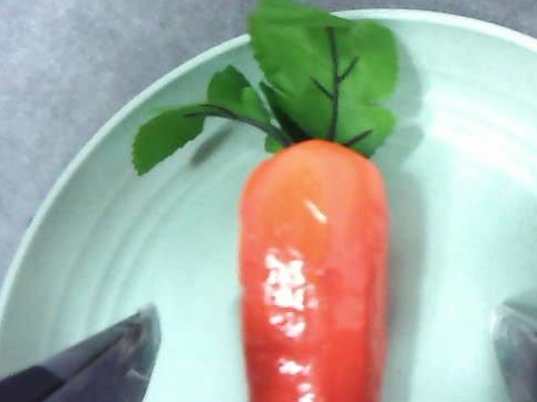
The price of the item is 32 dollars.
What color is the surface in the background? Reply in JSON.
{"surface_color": "grey"}
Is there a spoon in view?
No, there isn't.
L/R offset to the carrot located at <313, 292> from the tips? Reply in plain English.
Roughly 0.3 cm to the left for the carrot located at <313, 292>.
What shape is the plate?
The plate is round.
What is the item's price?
The item's price is 32 dollars.
